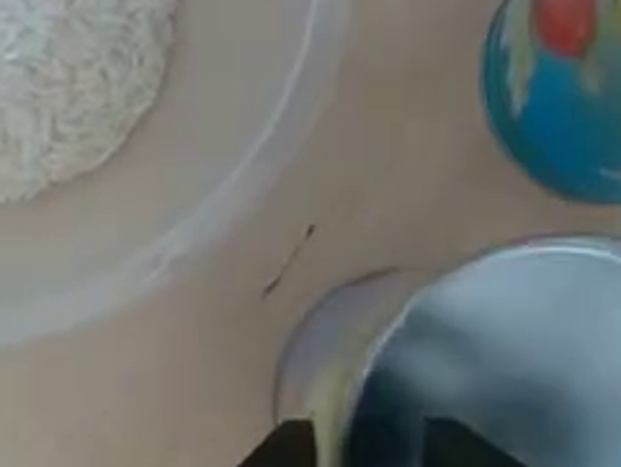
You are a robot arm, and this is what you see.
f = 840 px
Q1. How far is the spot at [235, 194] from me, looking through this camera? Tell me briefly.
A1. It's about 16.7 cm away.

Q2. The silver-topped can at pixel [565, 452] — depth? Tell me briefly.
A2. Estimated at 12.3 cm.

Q3. does the spot at [119, 68] sit closer to the lens than the spot at [444, 442] does
A3. No.

Q4. Guess how far the spot at [601, 21] is from the lens. Tell me briefly.
A4. That's 15.6 cm.

